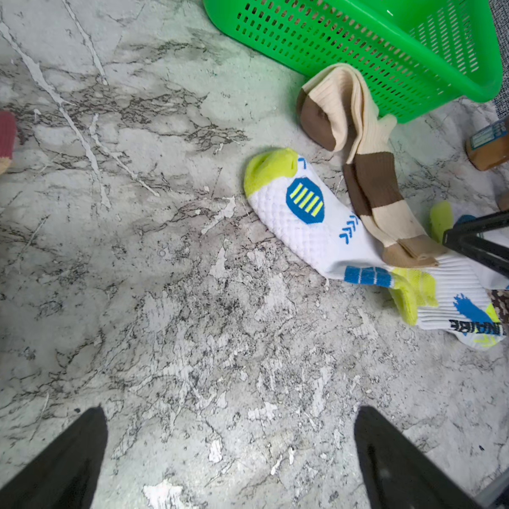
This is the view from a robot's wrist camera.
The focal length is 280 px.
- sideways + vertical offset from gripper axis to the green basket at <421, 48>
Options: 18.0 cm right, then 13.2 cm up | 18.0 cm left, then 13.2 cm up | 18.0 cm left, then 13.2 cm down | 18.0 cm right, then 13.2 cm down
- 18.0 cm right, then 13.2 cm up
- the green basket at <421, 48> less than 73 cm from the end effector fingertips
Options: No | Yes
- Yes
